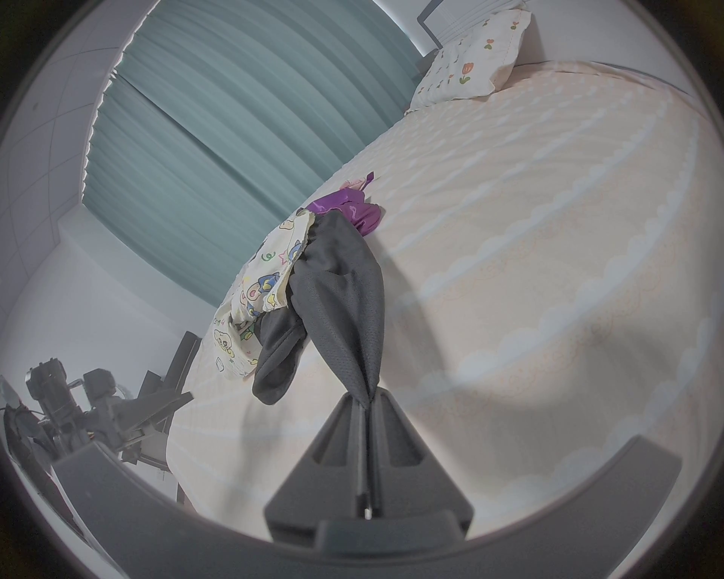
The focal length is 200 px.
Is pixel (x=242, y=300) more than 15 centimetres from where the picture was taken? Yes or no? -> yes
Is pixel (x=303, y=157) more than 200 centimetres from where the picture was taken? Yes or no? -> no
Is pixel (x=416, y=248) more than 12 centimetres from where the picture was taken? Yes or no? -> yes
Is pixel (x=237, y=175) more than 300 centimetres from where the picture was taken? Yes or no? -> no
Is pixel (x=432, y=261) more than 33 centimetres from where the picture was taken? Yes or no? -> no
